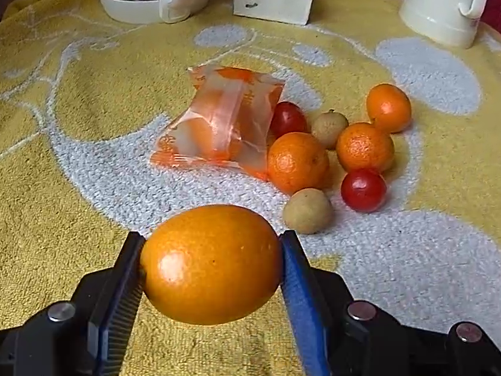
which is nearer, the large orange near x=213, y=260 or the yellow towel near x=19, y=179 the large orange
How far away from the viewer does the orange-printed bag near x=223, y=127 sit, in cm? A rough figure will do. 23 centimeters
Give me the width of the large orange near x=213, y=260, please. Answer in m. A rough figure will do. 0.04 meters
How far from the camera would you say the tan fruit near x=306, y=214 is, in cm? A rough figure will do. 20 centimeters
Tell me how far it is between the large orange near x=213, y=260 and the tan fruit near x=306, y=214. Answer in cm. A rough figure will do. 12 centimeters
